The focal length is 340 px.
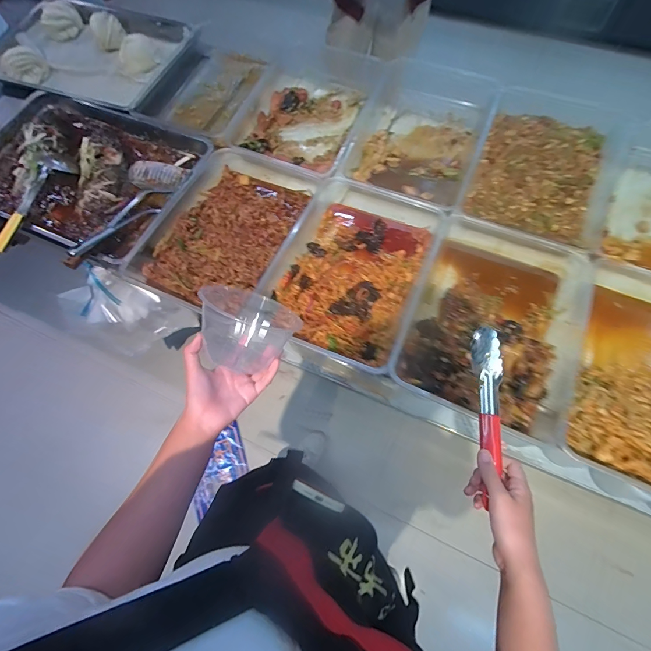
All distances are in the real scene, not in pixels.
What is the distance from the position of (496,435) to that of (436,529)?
1029 mm

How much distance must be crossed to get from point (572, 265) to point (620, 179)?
303 mm

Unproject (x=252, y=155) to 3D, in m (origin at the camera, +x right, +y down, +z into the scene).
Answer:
(-0.193, -0.449, 0.900)

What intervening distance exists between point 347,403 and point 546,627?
1.124 m

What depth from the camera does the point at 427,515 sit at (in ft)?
4.254

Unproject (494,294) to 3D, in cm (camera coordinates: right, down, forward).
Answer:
(36.6, -6.8, 74.0)

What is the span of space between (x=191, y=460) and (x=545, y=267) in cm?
79.2

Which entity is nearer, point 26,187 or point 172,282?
point 172,282

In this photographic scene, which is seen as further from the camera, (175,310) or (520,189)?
(175,310)

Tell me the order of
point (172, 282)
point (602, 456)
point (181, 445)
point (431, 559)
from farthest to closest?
point (431, 559) > point (172, 282) > point (602, 456) > point (181, 445)

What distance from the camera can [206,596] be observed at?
0.201m

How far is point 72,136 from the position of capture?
0.958m

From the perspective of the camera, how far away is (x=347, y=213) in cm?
84.5

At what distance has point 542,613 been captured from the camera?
33.4 cm

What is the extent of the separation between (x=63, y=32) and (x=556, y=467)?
92.32 inches

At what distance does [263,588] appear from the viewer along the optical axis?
0.222 metres

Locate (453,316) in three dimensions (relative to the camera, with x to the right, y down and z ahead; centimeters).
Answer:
(26.5, -1.9, 70.3)

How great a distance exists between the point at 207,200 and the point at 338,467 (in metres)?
1.148

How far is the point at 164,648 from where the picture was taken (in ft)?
0.577

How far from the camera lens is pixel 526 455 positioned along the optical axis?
3.912 ft

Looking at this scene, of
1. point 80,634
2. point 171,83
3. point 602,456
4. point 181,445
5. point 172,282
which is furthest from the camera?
point 171,83

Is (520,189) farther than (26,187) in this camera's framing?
No

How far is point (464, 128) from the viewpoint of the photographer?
94.4cm
